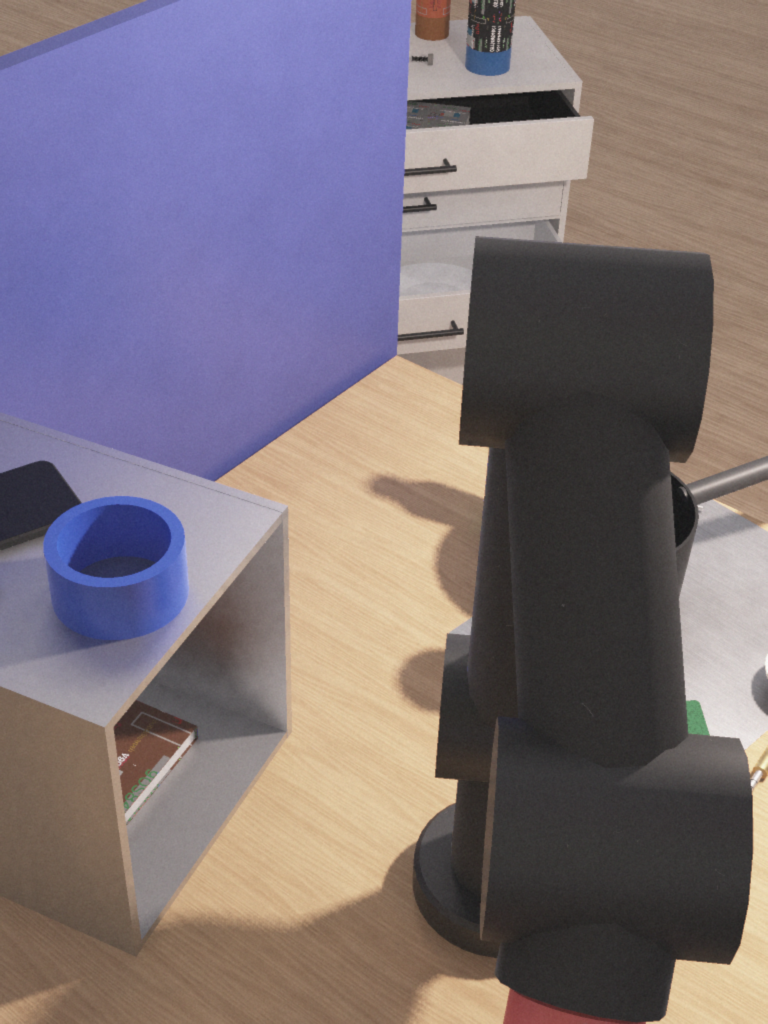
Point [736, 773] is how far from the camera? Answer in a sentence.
Point [736, 773] sits about 626 mm away.

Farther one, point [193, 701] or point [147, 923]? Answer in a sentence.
It would be point [193, 701].

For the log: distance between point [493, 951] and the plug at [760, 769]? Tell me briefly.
About 295 mm.

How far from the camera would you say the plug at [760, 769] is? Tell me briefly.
Estimated at 1219 mm.

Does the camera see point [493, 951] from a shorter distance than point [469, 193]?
yes

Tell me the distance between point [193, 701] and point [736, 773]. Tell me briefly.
Around 712 mm, point to point.

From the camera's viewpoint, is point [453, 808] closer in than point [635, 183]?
yes

